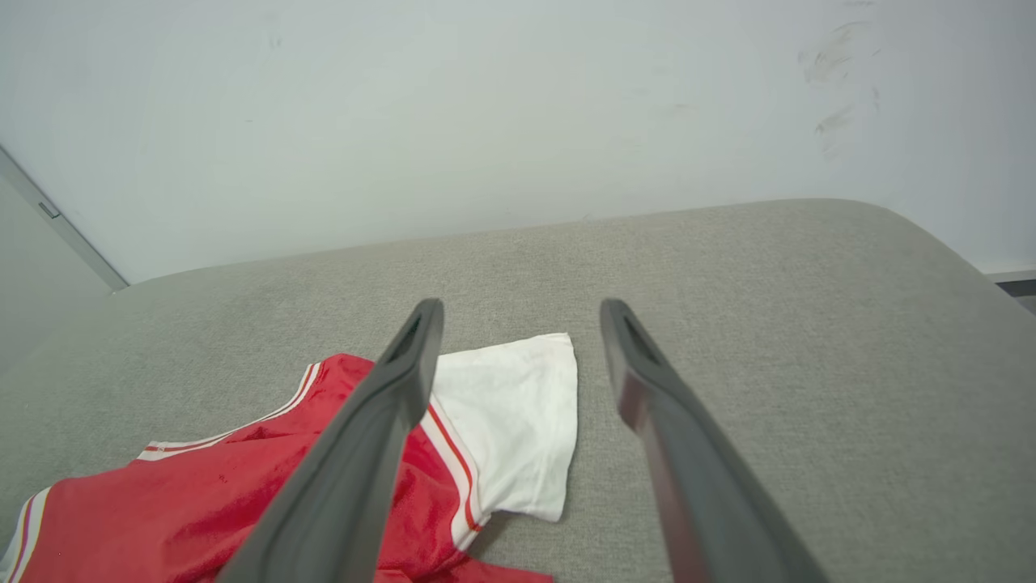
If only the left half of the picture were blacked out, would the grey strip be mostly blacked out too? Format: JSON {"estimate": "yes"}
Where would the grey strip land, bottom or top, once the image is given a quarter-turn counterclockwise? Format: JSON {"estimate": "bottom"}
